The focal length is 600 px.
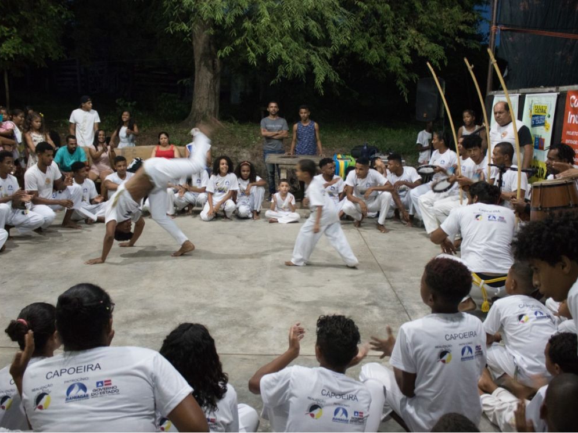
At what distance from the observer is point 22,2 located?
1473 cm

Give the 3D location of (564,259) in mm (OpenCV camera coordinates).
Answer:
(1217, 189, 2660)

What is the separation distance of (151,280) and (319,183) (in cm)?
223

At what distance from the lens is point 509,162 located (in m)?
7.19

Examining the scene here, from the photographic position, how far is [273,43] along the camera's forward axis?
14.1 meters

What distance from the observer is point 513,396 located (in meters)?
3.82

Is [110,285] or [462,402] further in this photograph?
[110,285]

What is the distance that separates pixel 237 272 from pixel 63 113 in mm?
13243

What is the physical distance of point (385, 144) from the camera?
16073 millimetres

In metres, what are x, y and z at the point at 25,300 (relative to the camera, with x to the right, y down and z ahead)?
(-2.62, 0.84, 6.04)

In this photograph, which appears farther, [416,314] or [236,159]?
[236,159]

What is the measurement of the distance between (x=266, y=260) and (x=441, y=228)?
99.1 inches

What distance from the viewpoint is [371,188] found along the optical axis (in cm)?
965

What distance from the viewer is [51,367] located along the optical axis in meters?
2.50

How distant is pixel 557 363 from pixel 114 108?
17916 millimetres

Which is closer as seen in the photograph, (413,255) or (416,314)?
(416,314)

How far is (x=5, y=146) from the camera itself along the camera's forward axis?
9.51 meters

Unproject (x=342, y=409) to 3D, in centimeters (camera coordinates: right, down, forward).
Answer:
(26, 94, 294)

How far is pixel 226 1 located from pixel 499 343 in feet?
37.3

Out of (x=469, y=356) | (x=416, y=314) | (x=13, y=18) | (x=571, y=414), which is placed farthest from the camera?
(x=13, y=18)

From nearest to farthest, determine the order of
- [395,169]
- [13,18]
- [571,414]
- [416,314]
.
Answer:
1. [571,414]
2. [416,314]
3. [395,169]
4. [13,18]

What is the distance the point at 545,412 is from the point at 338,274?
438 cm

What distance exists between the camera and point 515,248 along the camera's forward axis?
3.05m
